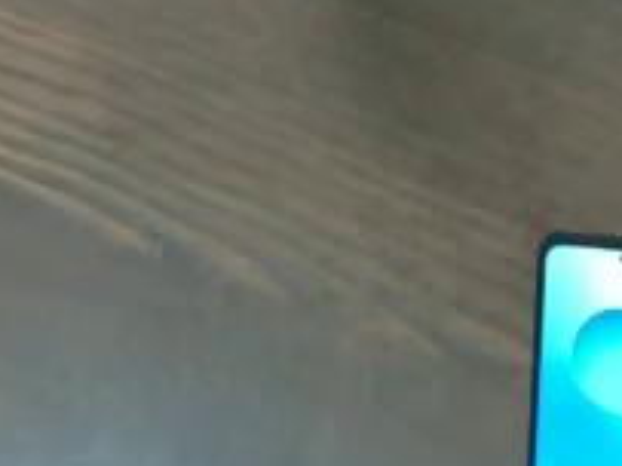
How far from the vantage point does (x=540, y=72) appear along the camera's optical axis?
1.523 ft

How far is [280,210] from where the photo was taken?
448 mm

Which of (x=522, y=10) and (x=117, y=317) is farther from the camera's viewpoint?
(x=522, y=10)

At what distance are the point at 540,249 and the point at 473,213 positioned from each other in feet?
0.12

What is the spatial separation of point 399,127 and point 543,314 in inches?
4.19

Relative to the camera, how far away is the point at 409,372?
1.442 feet

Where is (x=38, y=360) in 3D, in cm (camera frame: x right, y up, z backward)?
(-11.5, -5.3, -43.3)

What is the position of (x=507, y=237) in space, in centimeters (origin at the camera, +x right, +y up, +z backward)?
(9.0, -0.2, -45.1)

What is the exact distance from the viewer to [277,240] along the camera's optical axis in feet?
1.46

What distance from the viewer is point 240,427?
43.3 cm

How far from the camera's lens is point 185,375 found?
435 mm

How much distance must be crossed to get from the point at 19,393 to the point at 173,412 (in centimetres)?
6.5

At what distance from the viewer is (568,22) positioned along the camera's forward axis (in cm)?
46.9

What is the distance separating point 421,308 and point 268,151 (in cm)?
9.8

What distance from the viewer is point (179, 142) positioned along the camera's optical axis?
1.479ft

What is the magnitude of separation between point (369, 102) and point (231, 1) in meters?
0.08

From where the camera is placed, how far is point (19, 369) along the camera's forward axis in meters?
0.43

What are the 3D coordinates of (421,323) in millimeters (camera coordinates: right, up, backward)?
(50, -39, -443)

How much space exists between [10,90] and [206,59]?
0.09 metres
